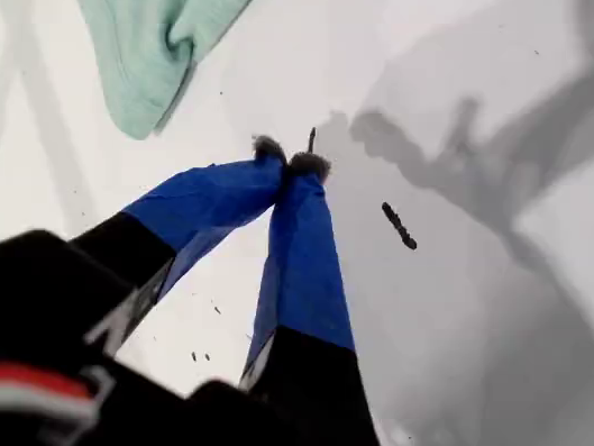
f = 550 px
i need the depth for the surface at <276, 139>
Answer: 20.0cm
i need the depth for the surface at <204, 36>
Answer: 21.3cm
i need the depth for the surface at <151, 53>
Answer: 21.8cm
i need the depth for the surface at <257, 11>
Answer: 19.8cm
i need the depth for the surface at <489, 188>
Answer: 15.1cm
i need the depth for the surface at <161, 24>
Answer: 21.4cm
